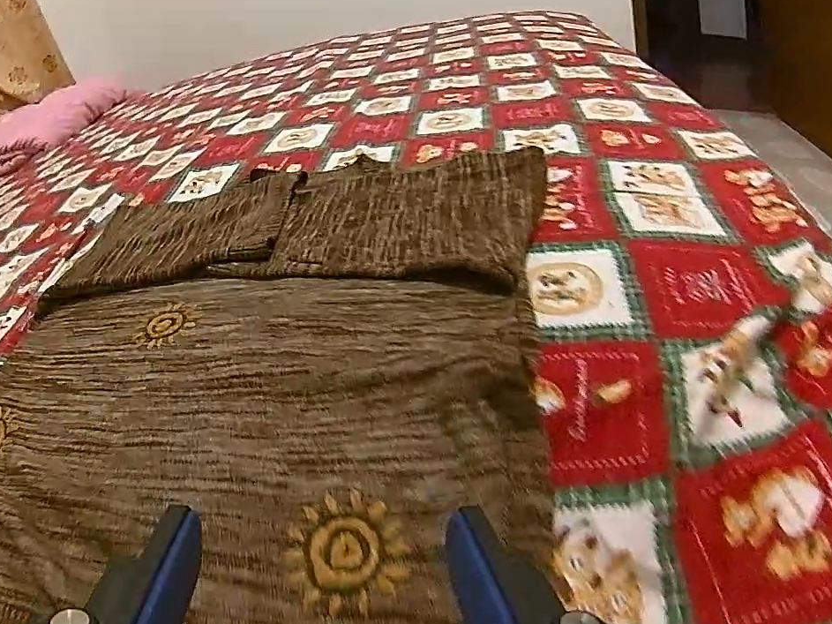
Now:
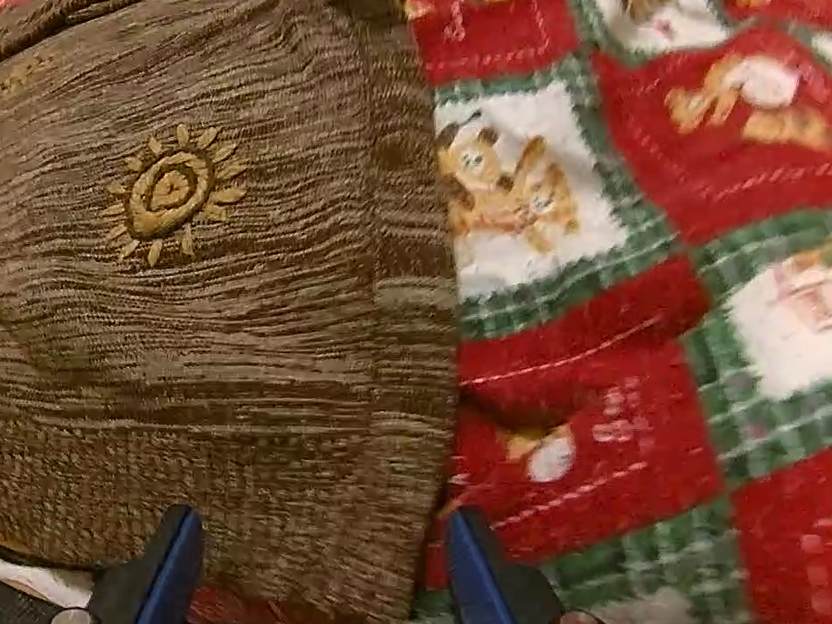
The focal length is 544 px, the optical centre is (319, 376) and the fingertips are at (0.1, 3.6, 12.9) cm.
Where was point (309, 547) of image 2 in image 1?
out of view
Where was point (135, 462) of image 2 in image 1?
out of view
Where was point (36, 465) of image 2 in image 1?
out of view
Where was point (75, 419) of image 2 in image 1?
out of view
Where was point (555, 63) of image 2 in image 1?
[648, 480]
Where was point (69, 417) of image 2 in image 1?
out of view
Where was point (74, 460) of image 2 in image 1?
out of view
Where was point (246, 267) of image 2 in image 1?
out of view
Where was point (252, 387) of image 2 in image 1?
out of view
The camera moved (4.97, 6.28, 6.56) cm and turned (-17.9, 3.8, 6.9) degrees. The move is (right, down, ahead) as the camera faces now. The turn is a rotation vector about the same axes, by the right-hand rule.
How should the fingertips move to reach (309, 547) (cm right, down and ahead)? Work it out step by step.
Match in image 1: out of view, so can't triangulate
Estimated depth ≈ 12.2 cm
Right of the camera ≈ -0.2 cm
Down from the camera ≈ 4.0 cm
From the fingertips = (right, down, depth) - fingertips = (-0.2, 4.0, 12.2) - (0.1, 3.6, 12.9) = (-0.3, 0.4, -0.7) cm
Between the fingers? yes
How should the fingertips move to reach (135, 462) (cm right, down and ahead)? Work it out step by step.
Match in image 1: out of view, so can't triangulate
Estimated depth ≈ 14.3 cm
Right of the camera ≈ -5.1 cm
Down from the camera ≈ 2.4 cm
From the fingertips = (right, down, depth) - fingertips = (-5.1, 2.4, 14.3) - (0.1, 3.6, 12.9) = (-5.2, -1.2, 1.4) cm
Between the fingers? no
